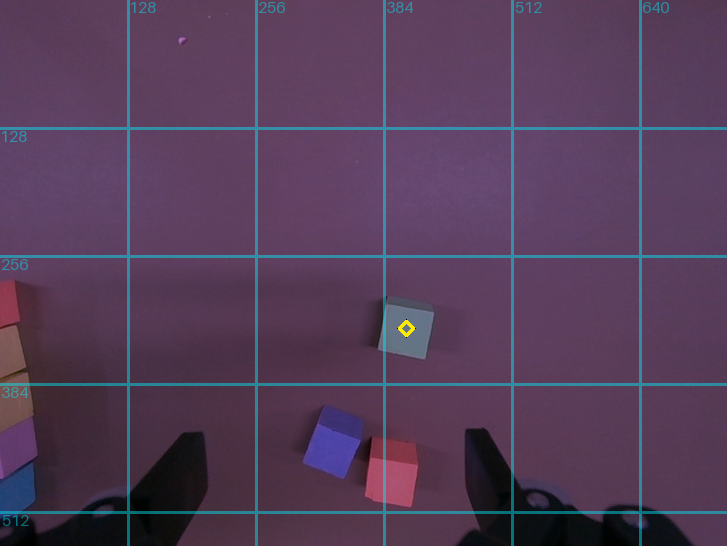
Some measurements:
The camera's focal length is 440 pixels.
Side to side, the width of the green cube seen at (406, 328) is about 0.061 m.
